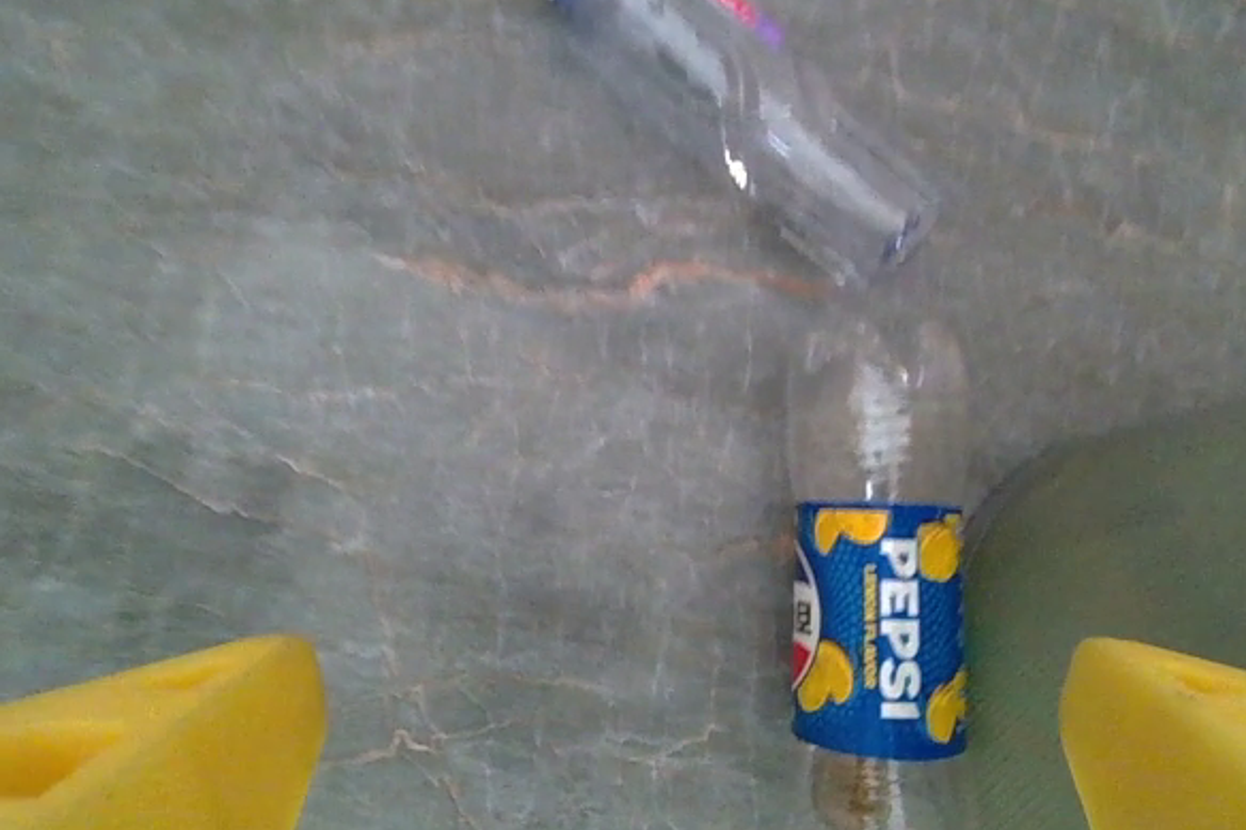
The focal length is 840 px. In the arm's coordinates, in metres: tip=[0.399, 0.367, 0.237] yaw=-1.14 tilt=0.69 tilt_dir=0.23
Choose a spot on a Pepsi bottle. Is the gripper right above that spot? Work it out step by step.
Pepsi bottle: pixel (880, 628)
Spot straight below the gripper: (592, 590)
Offset right in the image: about 0.086 m
Offset up in the image: about -0.010 m
Image right, in the arm's axes = (cos(yaw), sin(yaw)) = (cos(-1.14), sin(-1.14)) = (0.418, -0.909)
Image up, in the arm's axes = (-sin(yaw), cos(yaw)) = (0.909, 0.418)
Move = offset right * image right + offset up * image up = 0.086 * (0.418, -0.909) + (-0.010) * (0.909, 0.418) = (0.027, -0.082) m
Target = tip + move = (0.399, 0.367) + (0.027, -0.082) = (0.426, 0.285) m
Length of the move = sqrt(0.027^2 + (-0.082)^2) = 0.086 m
Lined up (within 0.02 m)? 0.086 >= 0.02, so no
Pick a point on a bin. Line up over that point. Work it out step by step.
Bin: pixel (1163, 498)
Spot straight below the gripper: (592, 590)
Offset right in the image: about 0.156 m
Offset up in the image: about 0.028 m
Image right, in the arm's axes = (cos(yaw), sin(yaw)) = (cos(-1.14), sin(-1.14)) = (0.418, -0.909)
Image up, in the arm's axes = (-sin(yaw), cos(yaw)) = (0.909, 0.418)
Move = offset right * image right + offset up * image up = 0.156 * (0.418, -0.909) + 0.028 * (0.909, 0.418) = (0.091, -0.130) m
Target = tip + move = (0.399, 0.367) + (0.091, -0.130) = (0.490, 0.237) m
Length of the move = sqrt(0.091^2 + (-0.130)^2) = 0.159 m
Lined up before moving (within 0.02 m)? 0.159 >= 0.02, so no
